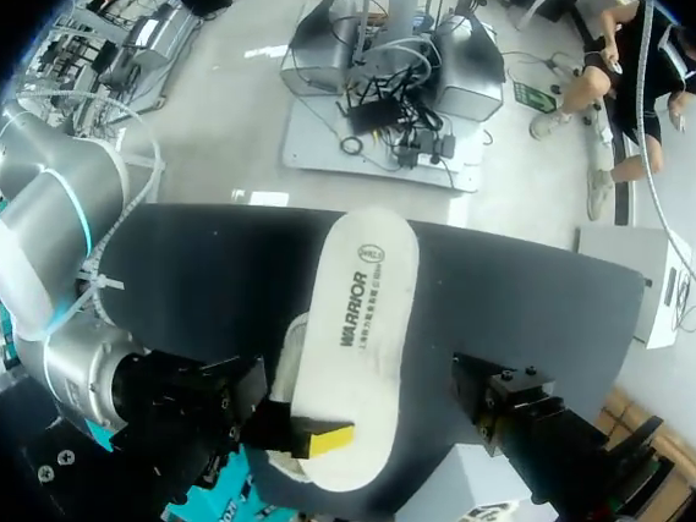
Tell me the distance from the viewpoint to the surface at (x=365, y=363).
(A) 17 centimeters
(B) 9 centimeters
A
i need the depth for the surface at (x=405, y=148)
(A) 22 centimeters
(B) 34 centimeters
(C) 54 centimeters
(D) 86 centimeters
D
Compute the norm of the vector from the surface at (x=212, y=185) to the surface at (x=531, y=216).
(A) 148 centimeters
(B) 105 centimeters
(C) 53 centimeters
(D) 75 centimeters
A
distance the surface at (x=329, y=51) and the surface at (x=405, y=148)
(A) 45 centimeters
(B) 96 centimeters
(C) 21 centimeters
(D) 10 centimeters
A
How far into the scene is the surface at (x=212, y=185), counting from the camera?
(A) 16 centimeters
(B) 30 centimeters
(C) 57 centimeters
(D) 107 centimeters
D
